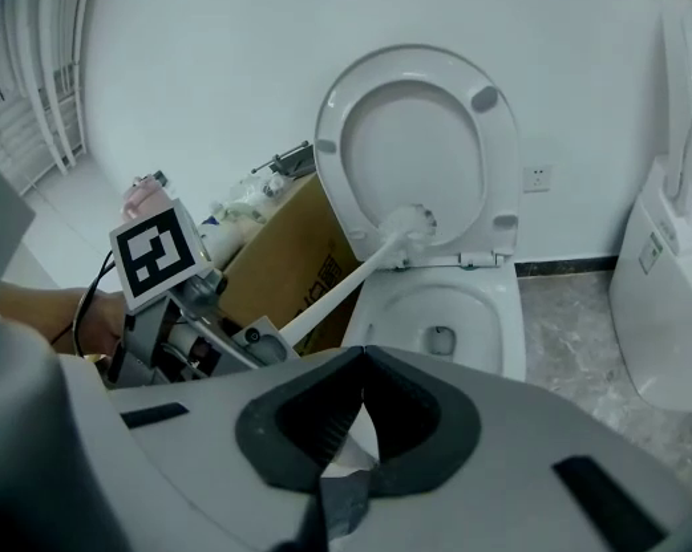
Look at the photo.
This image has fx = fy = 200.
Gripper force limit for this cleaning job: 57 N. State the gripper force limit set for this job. 57 N
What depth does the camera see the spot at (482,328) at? approximately 0.398 metres
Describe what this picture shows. A gripper with a black-and-white square marker holds a white toilet brush up near the raised lid of a toilet, with a cardboard box and assorted items beside it.
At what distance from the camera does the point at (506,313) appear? approximately 0.309 metres
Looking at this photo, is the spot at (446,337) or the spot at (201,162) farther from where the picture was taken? the spot at (201,162)
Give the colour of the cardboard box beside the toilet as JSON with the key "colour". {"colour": "brown"}
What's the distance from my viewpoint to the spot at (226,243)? approximately 0.347 metres
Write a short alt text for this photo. A hand-held gripper holds a white brush over an open toilet in a white-walled bathroom.
